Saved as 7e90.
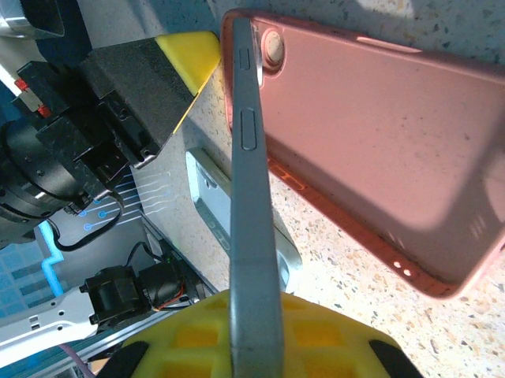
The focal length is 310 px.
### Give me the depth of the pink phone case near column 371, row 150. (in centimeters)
That's 12 cm.

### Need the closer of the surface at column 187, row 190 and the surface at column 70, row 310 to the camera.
The surface at column 187, row 190, by the look of it.

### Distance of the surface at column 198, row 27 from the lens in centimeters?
The camera is 21 cm from the surface at column 198, row 27.

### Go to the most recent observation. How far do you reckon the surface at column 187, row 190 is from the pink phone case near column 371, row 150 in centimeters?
That's roughly 26 cm.

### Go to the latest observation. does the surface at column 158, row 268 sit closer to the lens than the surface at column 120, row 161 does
Nope

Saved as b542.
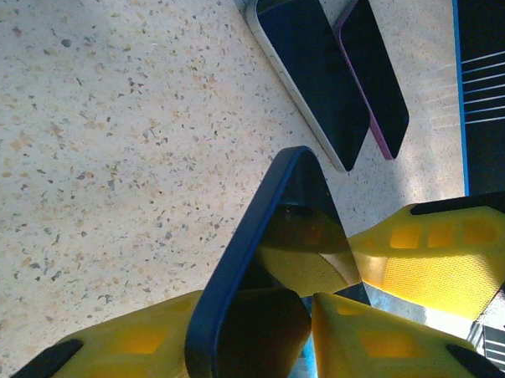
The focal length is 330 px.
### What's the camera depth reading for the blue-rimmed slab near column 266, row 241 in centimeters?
I'd say 8 cm.

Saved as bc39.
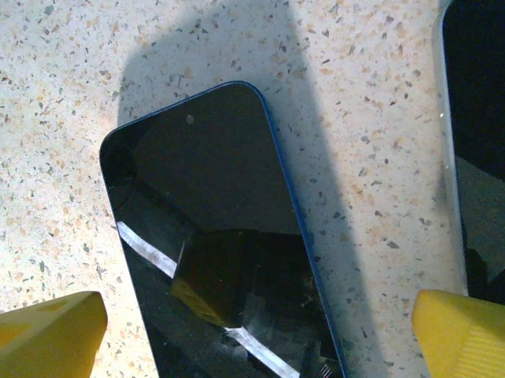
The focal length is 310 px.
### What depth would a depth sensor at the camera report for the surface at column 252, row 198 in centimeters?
That's 11 cm.

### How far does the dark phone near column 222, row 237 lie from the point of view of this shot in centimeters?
Roughly 11 cm from the viewpoint.

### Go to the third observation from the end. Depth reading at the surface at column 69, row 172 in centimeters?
15 cm.

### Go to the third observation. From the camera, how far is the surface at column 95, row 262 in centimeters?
Its depth is about 14 cm.

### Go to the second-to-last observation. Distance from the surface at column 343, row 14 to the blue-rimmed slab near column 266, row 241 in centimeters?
roughly 25 cm

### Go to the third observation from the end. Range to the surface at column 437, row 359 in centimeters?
Around 12 cm.

